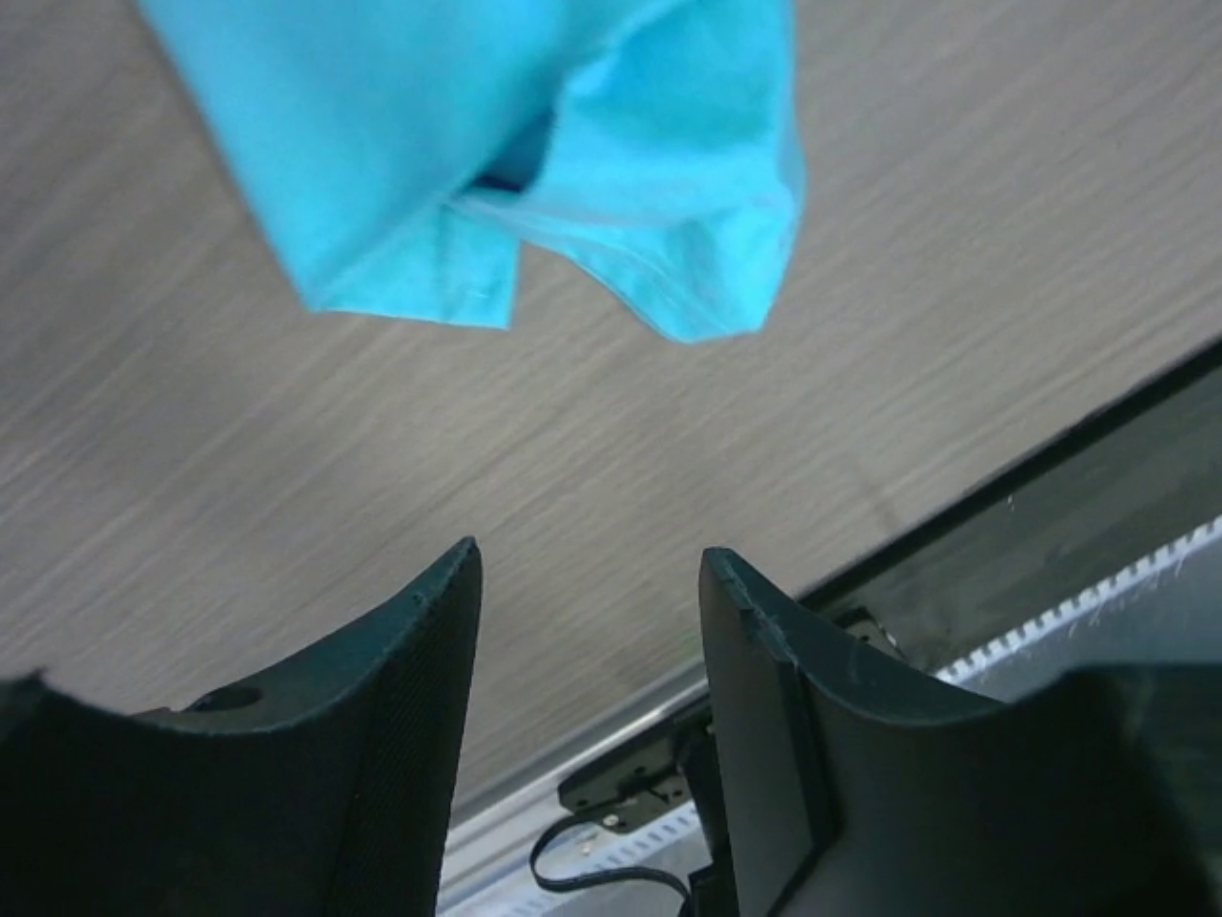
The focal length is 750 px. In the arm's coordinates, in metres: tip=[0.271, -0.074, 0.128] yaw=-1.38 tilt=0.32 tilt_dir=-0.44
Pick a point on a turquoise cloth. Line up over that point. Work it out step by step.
Turquoise cloth: at (405, 138)
Spot straight below the gripper: (528, 306)
Gap right in the picture ≈ -0.030 m
Gap up in the picture ≈ 0.060 m
Picture right, in the arm's axes = (cos(yaw), sin(yaw)) = (cos(-1.38), sin(-1.38)) = (0.190, -0.982)
Picture up, in the arm's axes = (-sin(yaw), cos(yaw)) = (0.982, 0.190)
Move = gap right · picture right + gap up · picture up = -0.030 · (0.190, -0.982) + 0.060 · (0.982, 0.190) = (0.053, 0.041) m
New position = tip + move = (0.271, -0.074) + (0.053, 0.041) = (0.324, -0.033) m
Distance to move = √(0.053² + 0.041²) = 0.067 m
Lined up before the move (within 0.02 m)? 0.067 ≥ 0.02, so no
